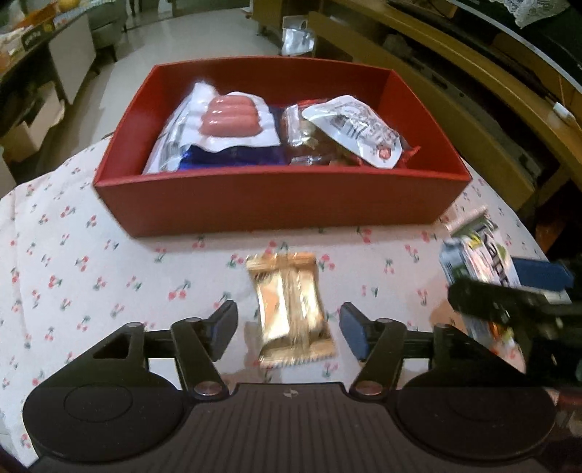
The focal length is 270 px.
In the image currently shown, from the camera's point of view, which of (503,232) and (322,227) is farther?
(503,232)

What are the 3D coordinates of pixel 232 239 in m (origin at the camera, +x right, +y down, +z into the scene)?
(-0.045, -0.004, 0.212)

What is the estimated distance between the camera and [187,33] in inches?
48.57

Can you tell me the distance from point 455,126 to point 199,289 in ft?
1.31

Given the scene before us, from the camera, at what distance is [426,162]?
236mm

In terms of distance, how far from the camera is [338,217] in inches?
8.36

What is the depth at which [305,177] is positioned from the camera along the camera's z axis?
0.546ft

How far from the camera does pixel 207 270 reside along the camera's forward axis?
0.20m

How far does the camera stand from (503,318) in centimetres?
8.6

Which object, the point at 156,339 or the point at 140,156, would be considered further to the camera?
the point at 140,156

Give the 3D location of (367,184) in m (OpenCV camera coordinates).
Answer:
(0.054, -0.041, 0.179)

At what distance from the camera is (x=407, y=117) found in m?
0.26

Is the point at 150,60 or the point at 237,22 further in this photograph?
the point at 237,22

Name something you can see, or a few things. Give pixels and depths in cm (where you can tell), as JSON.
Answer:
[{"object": "red rectangular cardboard box", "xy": [280, 203], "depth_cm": 18.9}, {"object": "small gold foil snack packet", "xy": [291, 309]}, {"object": "white cherry-print tablecloth", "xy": [91, 262], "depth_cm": 18.7}, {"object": "white printed pouch", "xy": [357, 131], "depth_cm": 19.8}]

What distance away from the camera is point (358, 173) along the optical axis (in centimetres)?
16.8

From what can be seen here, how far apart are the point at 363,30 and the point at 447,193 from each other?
0.51 meters

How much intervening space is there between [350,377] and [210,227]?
0.496ft

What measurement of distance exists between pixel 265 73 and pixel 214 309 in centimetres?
25.4
